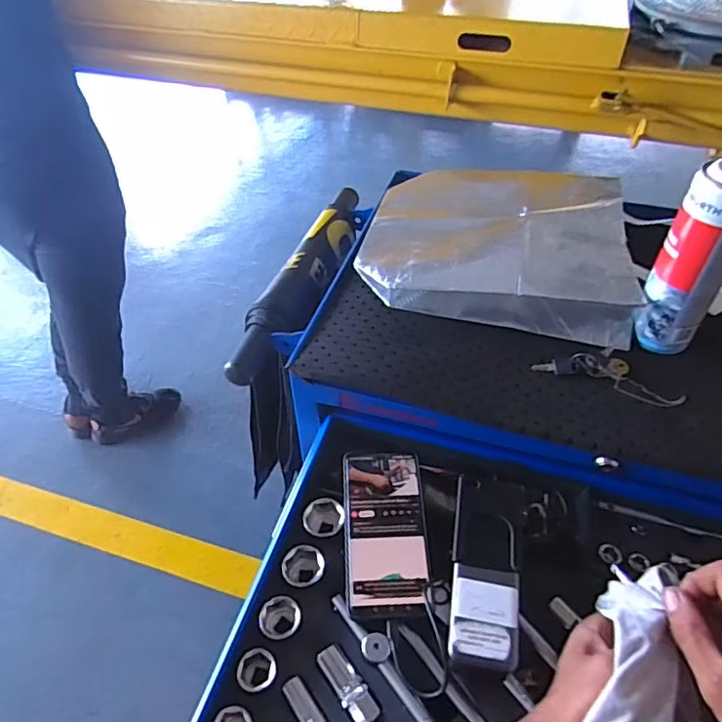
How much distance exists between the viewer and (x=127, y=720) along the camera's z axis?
1.239 meters

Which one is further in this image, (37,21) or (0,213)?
(0,213)

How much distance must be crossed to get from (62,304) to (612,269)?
1316 mm

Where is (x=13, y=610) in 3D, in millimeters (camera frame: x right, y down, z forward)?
(-858, 615, 1337)

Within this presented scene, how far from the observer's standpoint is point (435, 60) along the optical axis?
1.000m

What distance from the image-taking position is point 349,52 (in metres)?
1.009

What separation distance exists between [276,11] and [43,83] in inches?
22.55

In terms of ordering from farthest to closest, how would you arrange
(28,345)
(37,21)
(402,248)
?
(28,345) → (37,21) → (402,248)

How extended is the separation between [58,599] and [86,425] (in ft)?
1.643

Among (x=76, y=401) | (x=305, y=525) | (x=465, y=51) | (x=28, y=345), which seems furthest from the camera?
(x=28, y=345)

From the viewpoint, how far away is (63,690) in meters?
1.236

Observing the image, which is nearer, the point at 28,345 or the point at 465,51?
the point at 465,51

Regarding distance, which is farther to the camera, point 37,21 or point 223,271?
point 223,271

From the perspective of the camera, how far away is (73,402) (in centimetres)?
162.9

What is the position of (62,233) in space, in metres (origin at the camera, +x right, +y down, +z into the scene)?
(-0.738, -0.315, 1.343)

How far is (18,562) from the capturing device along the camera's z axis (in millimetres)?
1407

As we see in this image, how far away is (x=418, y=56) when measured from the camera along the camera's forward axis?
3.294ft

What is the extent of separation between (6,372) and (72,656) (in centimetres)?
113.3

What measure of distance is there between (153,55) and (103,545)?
3.947ft

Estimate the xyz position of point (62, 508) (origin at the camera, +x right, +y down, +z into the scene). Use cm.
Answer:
(-82.3, 40.8, 149.8)

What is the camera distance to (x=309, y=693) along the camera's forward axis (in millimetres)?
450

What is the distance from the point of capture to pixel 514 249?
65.2 cm

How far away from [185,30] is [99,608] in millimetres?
1325
